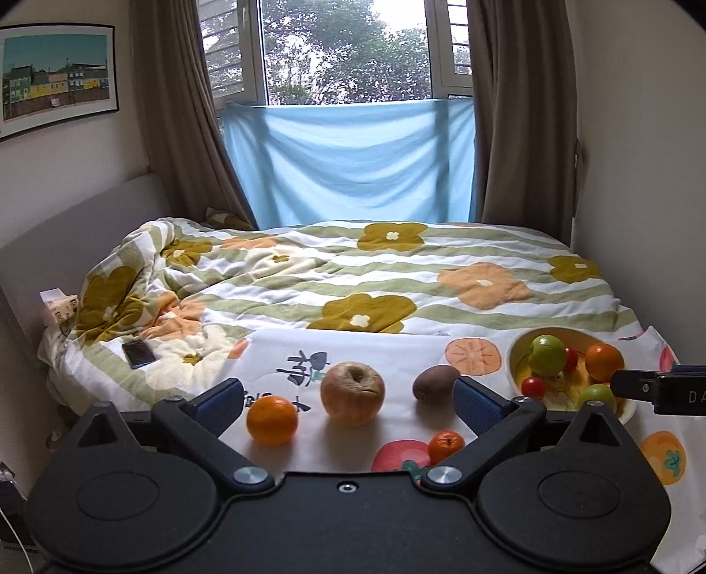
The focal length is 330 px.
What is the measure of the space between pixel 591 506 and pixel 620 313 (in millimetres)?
1016

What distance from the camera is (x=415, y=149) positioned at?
1529 millimetres

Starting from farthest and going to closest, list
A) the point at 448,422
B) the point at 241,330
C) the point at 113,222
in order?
the point at 113,222, the point at 241,330, the point at 448,422

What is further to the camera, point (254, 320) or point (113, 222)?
point (113, 222)

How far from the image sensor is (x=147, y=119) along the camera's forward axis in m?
1.36

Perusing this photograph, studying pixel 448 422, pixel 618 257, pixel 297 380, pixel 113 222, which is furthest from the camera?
pixel 113 222

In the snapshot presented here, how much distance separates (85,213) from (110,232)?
0.539 feet

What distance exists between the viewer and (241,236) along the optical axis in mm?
1404

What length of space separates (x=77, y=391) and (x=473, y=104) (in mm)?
1904

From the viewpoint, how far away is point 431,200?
5.412 feet

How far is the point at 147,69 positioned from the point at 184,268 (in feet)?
4.10

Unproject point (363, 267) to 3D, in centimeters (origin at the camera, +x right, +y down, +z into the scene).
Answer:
(5.4, -13.3, 113.5)

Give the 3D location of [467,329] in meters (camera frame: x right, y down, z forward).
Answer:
(0.301, 0.060, 0.788)

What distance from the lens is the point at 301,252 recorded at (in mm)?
1253

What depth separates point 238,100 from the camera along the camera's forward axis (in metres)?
1.46

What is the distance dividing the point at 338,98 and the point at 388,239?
2.781 feet

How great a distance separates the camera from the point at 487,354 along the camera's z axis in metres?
0.45

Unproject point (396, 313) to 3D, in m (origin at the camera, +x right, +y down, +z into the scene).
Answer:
(0.130, 0.021, 0.872)

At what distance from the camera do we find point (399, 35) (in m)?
1.23

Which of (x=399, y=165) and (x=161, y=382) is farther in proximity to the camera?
(x=399, y=165)

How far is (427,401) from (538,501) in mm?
330

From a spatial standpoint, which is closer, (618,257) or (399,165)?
(618,257)

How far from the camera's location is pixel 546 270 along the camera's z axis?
101.4 cm
